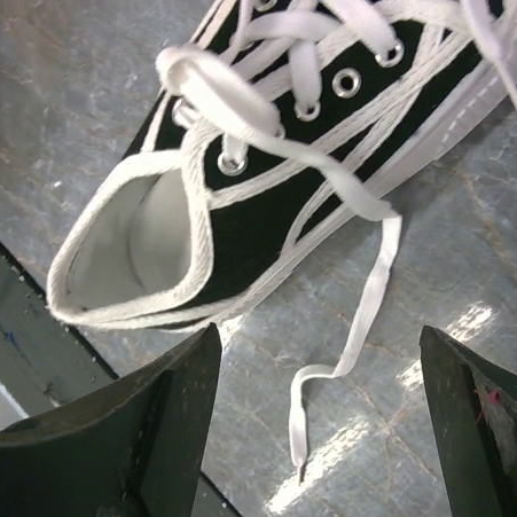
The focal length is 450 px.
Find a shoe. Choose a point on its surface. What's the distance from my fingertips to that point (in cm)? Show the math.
Where the fingertips would meet: at (320, 338), depth ≈ 14.9 cm
Shoe: at (298, 109), depth ≈ 14.3 cm
Ahead = object depth − fingertip depth = 14.3 − 14.9 = -0.6 cm
Right of the fingertips ≈ -0.7 cm
Down from the fingertips ≈ -7.4 cm
Total distance = √(ahead² + right² + down²) = √((-0.6)² + (-0.7)² + (-7.4)²) = 7.5 cm
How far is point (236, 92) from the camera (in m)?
0.126
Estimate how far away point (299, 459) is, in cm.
26.0
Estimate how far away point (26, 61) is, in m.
0.274
